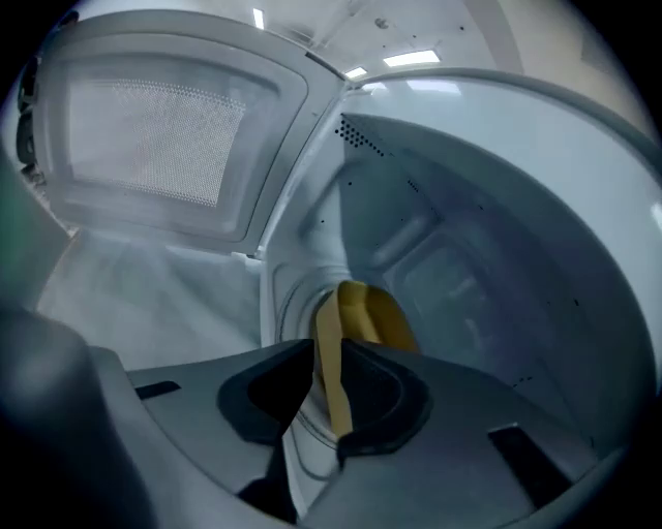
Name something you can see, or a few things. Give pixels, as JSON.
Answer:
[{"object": "yellow container", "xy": [374, 315]}]

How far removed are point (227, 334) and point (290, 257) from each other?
0.126 m

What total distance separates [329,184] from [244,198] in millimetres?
95

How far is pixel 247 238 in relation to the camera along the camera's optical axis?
192 mm

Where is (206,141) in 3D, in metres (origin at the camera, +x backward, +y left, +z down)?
(-0.098, 0.111, -0.109)

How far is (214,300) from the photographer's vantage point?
16.4cm

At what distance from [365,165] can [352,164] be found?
0.016 m

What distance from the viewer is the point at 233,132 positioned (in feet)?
0.335

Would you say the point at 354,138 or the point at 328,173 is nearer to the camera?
the point at 354,138

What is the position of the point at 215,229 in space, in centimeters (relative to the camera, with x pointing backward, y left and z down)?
(-17.0, 14.3, -4.0)

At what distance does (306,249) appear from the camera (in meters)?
0.225

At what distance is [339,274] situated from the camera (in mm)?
246

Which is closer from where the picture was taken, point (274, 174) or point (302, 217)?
point (274, 174)

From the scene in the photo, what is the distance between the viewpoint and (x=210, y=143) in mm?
101

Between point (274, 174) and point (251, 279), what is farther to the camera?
point (251, 279)

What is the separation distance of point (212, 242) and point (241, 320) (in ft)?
0.359

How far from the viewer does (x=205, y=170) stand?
0.389 ft

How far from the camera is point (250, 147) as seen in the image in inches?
4.59
